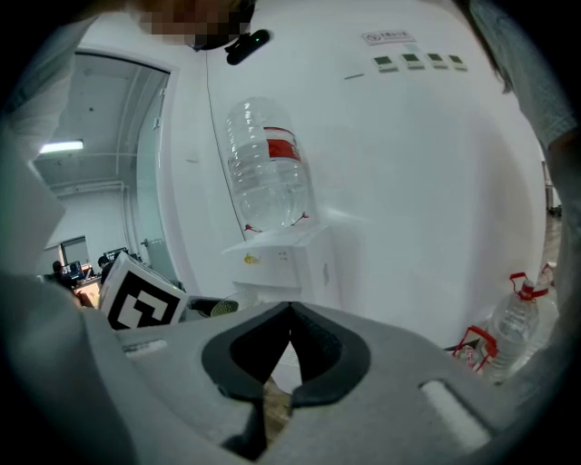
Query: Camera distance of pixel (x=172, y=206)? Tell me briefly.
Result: Measured from the camera, pixel (x=172, y=206) is 66.1 cm away.
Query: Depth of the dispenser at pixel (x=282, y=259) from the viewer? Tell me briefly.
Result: The range from the camera to the dispenser at pixel (x=282, y=259) is 30.7 cm.
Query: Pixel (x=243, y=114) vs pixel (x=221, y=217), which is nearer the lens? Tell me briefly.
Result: Measured from the camera, the closer of pixel (x=243, y=114) and pixel (x=221, y=217) is pixel (x=243, y=114).
